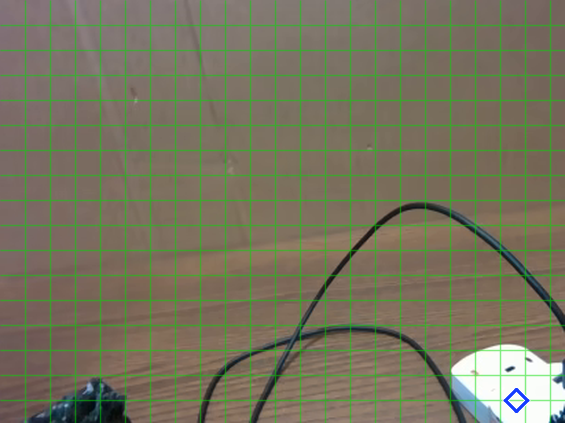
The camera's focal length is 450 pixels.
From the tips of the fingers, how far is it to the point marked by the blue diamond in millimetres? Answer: Roughly 193 mm.
